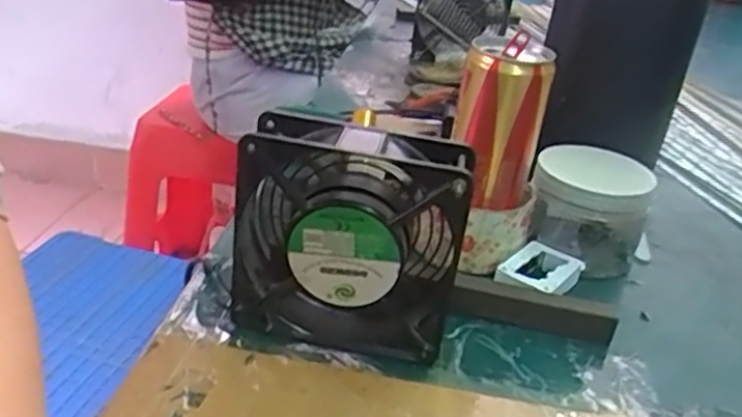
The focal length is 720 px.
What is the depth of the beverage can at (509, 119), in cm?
47.6
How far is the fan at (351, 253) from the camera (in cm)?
39.3
